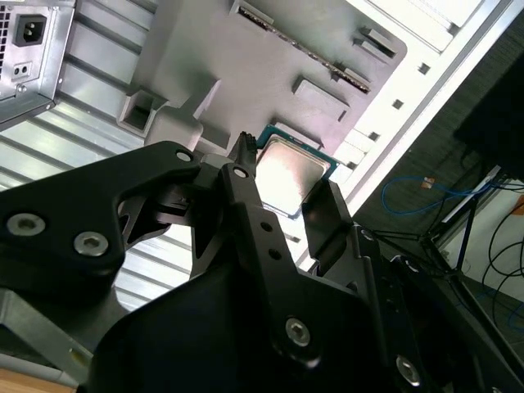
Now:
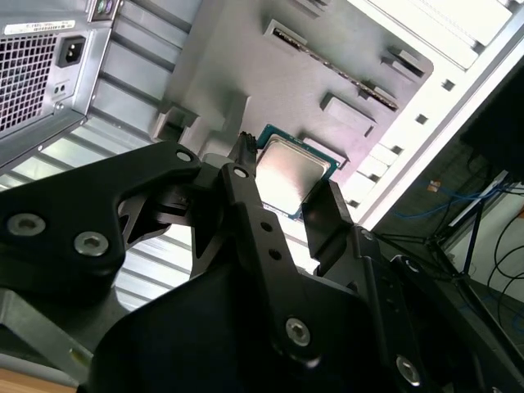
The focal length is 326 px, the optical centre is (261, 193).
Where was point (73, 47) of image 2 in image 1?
[32, 26]
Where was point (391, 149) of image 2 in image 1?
[368, 135]
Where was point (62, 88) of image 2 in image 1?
[24, 69]
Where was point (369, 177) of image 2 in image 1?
[346, 164]
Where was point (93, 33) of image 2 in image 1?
[56, 13]
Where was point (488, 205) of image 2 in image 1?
[482, 201]
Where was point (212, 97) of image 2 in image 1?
[181, 80]
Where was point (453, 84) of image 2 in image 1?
[428, 68]
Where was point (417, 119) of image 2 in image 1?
[393, 105]
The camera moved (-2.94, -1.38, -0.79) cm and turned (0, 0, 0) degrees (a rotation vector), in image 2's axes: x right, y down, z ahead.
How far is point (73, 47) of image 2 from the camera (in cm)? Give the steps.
Same point in image 1: (32, 26)
Lens distortion: small
With the camera's turn undone = (32, 26) rotated by (0, 0, 0) degrees = (32, 26)
Shift in x = 32 − 73 = -41 px
Pixels from centre = 32 − 261 = -229 px
Depth = (focal length × move right − pixels from centre × move ahead) / shift = (326 × (-2.94) − (-229) × (-0.79)) / (-41) = (-958.44 − 180.91) / (-41) = -1139.35 / (-41) = 27.8 cm
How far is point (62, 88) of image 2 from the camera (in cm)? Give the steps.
Same point in image 1: (24, 69)
Lens distortion: small
With the camera's turn undone = (24, 69) rotated by (0, 0, 0) degrees = (24, 69)
Shift in x = 24 − 62 = -38 px
Pixels from centre = 24 − 261 = -237 px
Depth = (focal length × move right − pixels from centre × move ahead) / shift = (326 × (-2.94) − (-237) × (-0.79)) / (-38) = (-958.44 − 187.23) / (-38) = -1145.67 / (-38) = 30.1 cm
